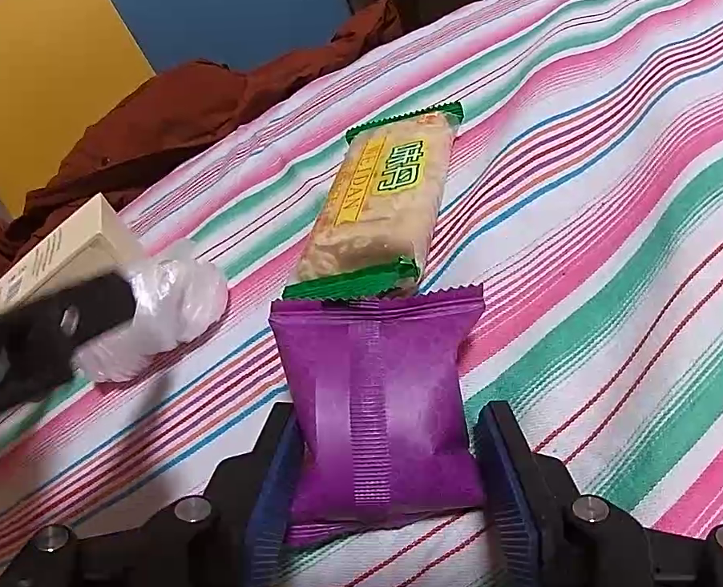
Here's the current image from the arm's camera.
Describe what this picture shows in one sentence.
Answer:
A black gripper is around a purple packet on a colorful cloth, with a clear and green snack packet just beyond it and a pale box and a crumpled whitish plastic item to the left.
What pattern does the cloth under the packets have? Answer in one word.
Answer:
Striped
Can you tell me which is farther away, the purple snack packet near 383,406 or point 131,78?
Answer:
point 131,78
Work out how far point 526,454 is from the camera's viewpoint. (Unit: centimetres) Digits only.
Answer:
9.4
